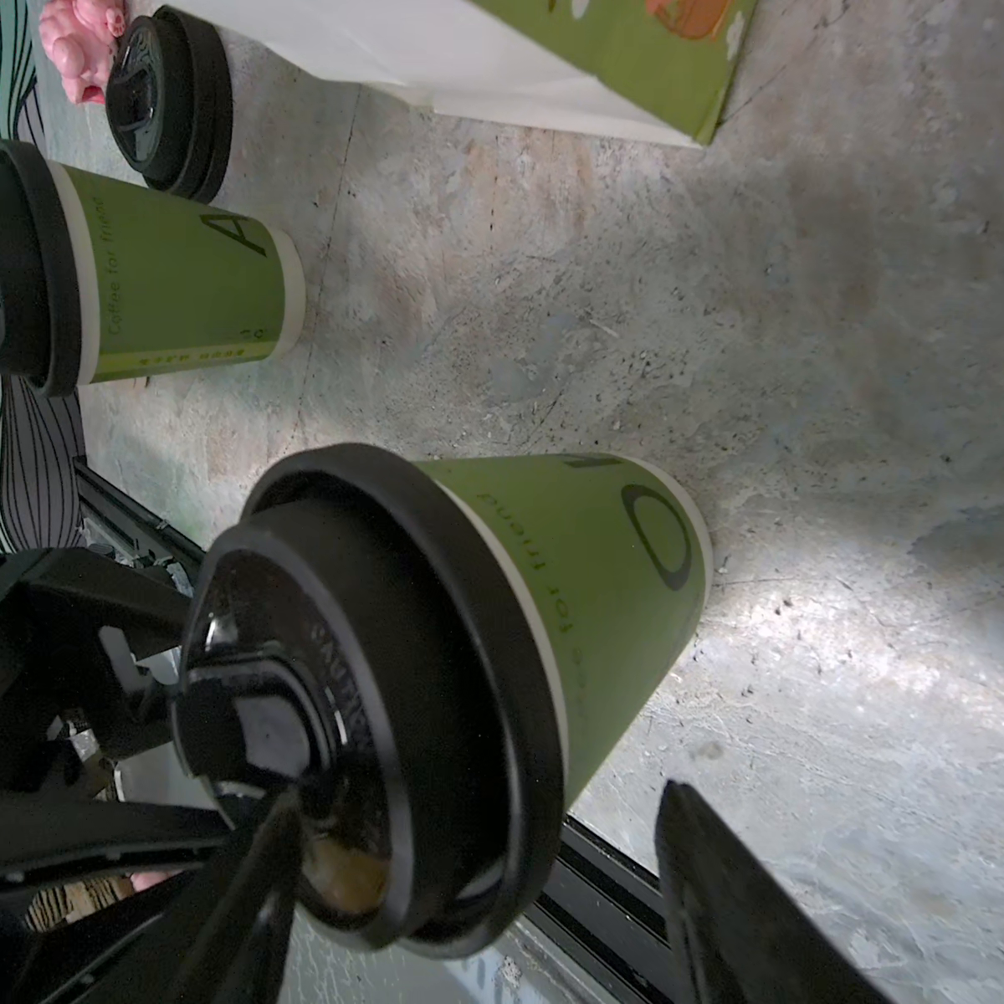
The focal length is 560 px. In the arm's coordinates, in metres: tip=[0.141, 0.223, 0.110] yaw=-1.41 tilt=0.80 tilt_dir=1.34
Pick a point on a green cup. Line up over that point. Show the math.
Green cup: pixel (590, 591)
Spot straight below the gripper: (470, 816)
Gap right in the picture ≈ 0.004 m
Gap up in the picture ≈ 0.031 m
Picture right, in the arm's axes = (cos(yaw), sin(yaw)) = (cos(-1.41), sin(-1.41)) = (0.160, -0.987)
Picture up, in the arm's axes = (-sin(yaw), cos(yaw)) = (0.987, 0.160)
Move = gap right · picture right + gap up · picture up = 0.004 · (0.160, -0.987) + 0.031 · (0.987, 0.160) = (0.031, 0.001) m
New position = tip + move = (0.141, 0.223) + (0.031, 0.001) = (0.172, 0.224) m
Distance to move = √(0.031² + 0.001²) = 0.031 m
Lined up already (within 0.02 m)? 0.031 ≥ 0.02, so no
